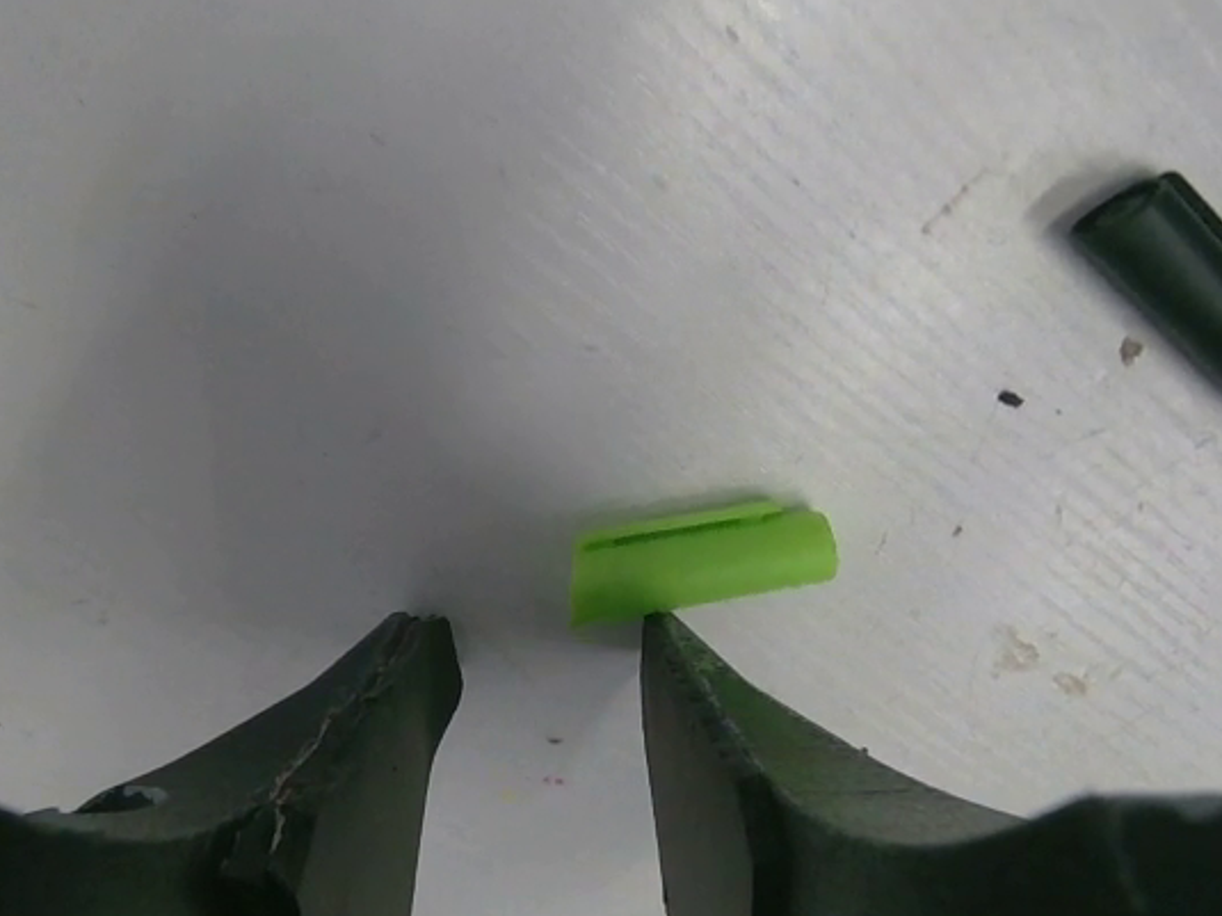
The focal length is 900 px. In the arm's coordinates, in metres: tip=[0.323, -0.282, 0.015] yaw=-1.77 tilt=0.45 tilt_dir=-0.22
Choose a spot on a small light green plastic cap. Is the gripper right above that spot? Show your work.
Small light green plastic cap: at (674, 563)
Going straight down, the gripper lands at: (536, 625)
Gap right in the picture ≈ 0.022 m
Gap up in the picture ≈ 0.015 m
Picture right, in the arm's axes = (cos(yaw), sin(yaw)) = (cos(-1.77), sin(-1.77)) = (-0.198, -0.980)
Picture up, in the arm's axes = (-sin(yaw), cos(yaw)) = (0.980, -0.198)
Move = gap right · picture right + gap up · picture up = 0.022 · (-0.198, -0.980) + 0.015 · (0.980, -0.198) = (0.010, -0.025) m
Goal = tip + move = (0.323, -0.282) + (0.010, -0.025) = (0.333, -0.307) m
Distance to move = √(0.010² + (-0.025)²) = 0.027 m
Lined up (within 0.02 m)? 0.027 ≥ 0.02, so no
